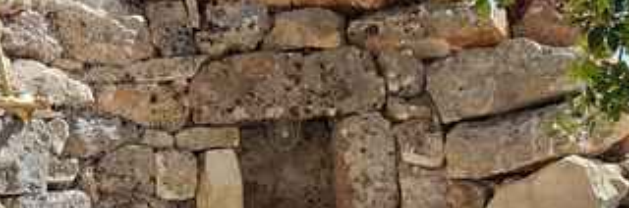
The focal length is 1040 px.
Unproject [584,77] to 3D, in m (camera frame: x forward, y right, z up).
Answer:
(1.69, 0.42, 0.04)

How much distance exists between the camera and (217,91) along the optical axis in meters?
3.39

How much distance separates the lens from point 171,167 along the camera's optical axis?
3330mm

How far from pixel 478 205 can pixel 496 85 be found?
0.38 metres

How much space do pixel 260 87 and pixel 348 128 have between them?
317 millimetres

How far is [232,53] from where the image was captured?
3.43 metres

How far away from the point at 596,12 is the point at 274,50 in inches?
75.0

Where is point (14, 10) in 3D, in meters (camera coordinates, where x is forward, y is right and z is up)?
(3.05, -0.90, 0.28)

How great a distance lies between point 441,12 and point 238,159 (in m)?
0.83

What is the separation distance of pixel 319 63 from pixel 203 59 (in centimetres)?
38

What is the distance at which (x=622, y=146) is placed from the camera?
350 centimetres

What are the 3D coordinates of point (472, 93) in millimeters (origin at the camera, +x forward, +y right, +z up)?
(3381, 496, 35)

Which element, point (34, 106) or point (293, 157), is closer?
point (34, 106)

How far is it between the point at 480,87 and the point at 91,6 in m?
1.26

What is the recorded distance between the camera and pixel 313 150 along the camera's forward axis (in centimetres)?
363

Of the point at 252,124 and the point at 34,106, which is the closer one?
the point at 34,106

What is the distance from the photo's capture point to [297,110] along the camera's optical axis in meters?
3.42

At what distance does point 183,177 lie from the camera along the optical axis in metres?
3.34

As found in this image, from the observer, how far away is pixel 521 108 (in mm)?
3379

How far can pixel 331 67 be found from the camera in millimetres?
3436
